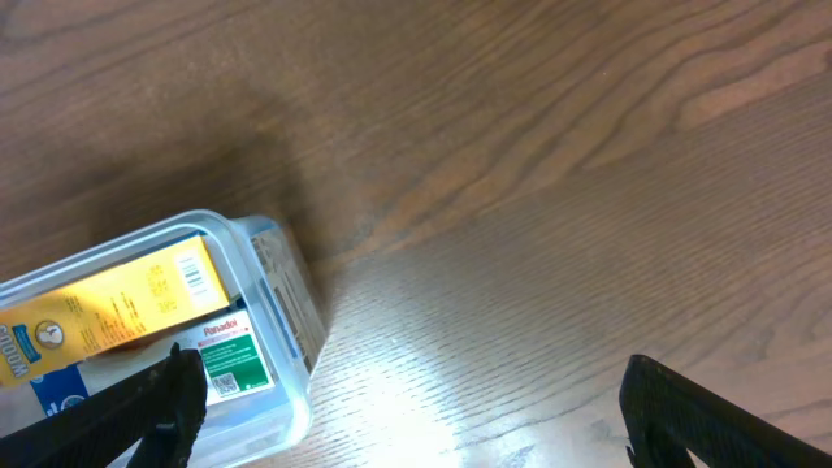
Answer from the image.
What's the offset between my fingertips and the container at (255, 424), per axis of my own frame, in mm?
left by 97 mm, then down by 143 mm, then forward by 112 mm

In order to align with the yellow box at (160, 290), should the arm translate left or right?
left

Compute the distance along the gripper's forward axis from the finger tips to the yellow box. [mm]
around 113 mm

